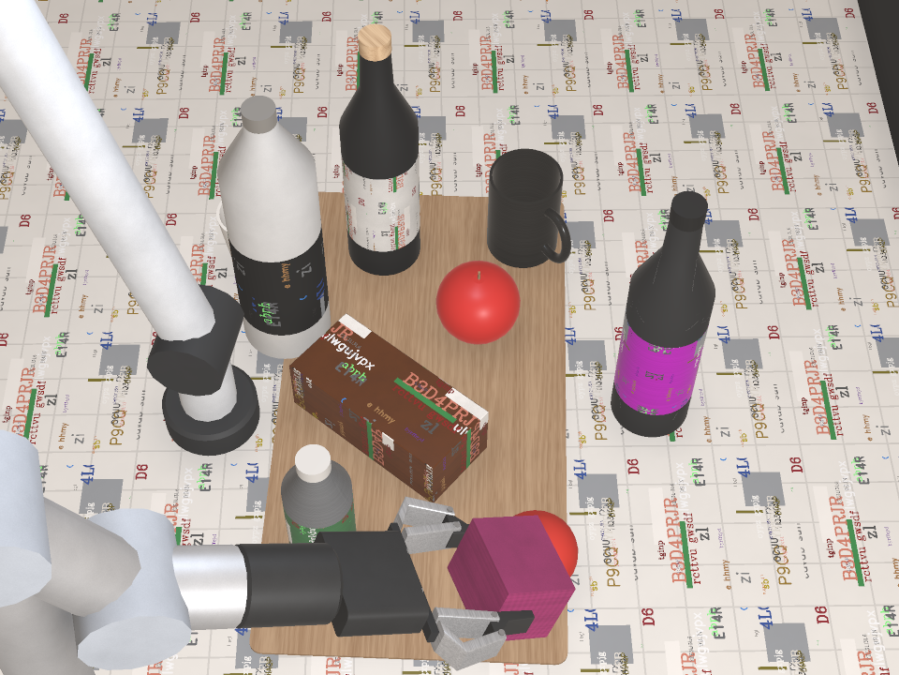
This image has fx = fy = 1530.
### Measured from the camera, is the mug at (526, 222) farther than the block at (511, 571)? Reply YES or NO.
YES

### Does the bottle at (316, 496) lie farther from the camera than the point at (517, 238)? Reply YES or NO.
NO

### How far from the camera would you say the point at (406, 464) is? No need to be exact.
1.4 m

### From where this photo was taken, how far away is the point at (758, 250)? No need to be exact.
1.6 m

### Straight-line distance, the mug at (526, 222) to the bottle at (316, 496)? No need to be exact.
0.4 m

### What's nearer the camera in this picture, the point at (586, 530) or the point at (80, 148)?
The point at (80, 148)

### i need the depth for the point at (323, 421)
No need to be exact.
1.5 m

